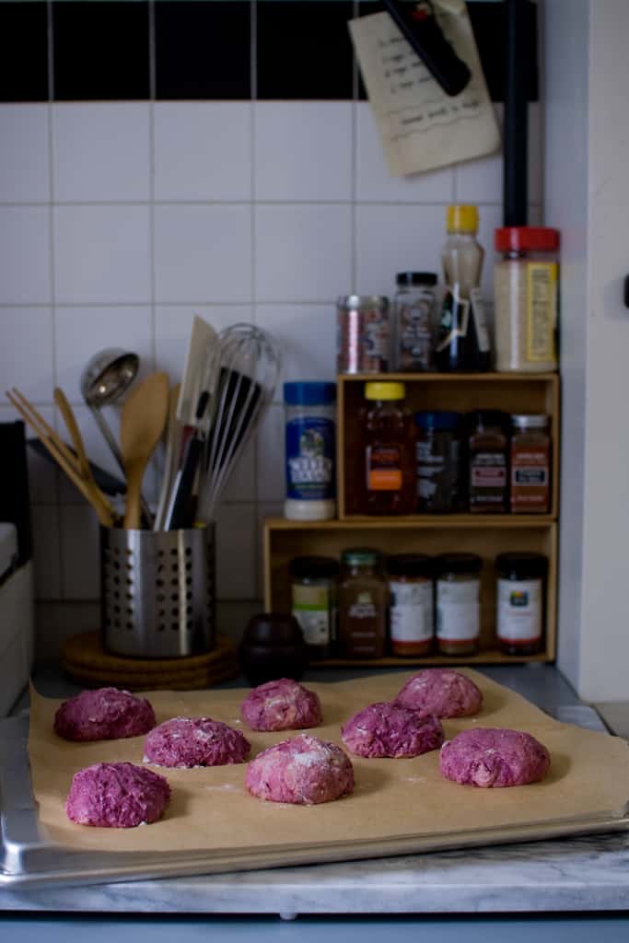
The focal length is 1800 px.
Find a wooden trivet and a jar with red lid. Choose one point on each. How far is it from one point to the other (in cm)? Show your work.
Wooden trivet: pixel (146, 669), depth ≈ 181.9 cm
Jar with red lid: pixel (526, 298), depth ≈ 188.1 cm
Difference in the image plane ≈ 54.5 cm
Depth difference = 188.1 − 181.9 = 6.2 cm
Distance = √(difference in the image plane² + depth difference²) = √(54.5² + 6.2²) = 54.9 cm
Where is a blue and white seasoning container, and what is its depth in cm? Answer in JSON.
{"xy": [310, 450], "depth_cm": 189.3}
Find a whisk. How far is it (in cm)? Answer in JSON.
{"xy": [236, 406], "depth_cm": 190.2}
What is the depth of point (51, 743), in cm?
163.7
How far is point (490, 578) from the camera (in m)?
1.97
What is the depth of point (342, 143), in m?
1.96
